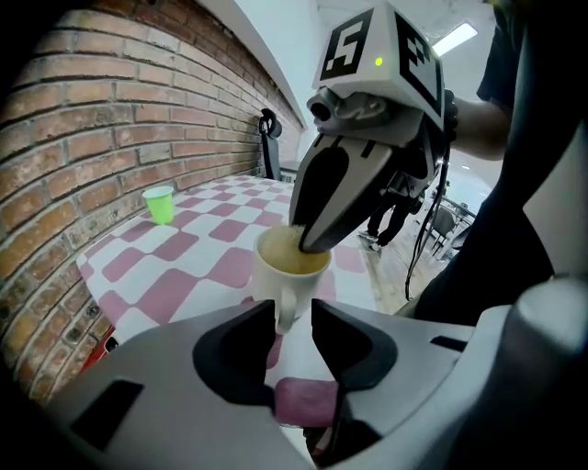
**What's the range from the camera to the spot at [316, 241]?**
4.3 in.

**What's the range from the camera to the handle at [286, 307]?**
4.7 in.

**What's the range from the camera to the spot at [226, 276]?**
8.0 in.

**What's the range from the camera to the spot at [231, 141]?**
25.2 in.

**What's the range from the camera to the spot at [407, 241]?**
92.4 in.

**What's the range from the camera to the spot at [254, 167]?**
38.6 in.

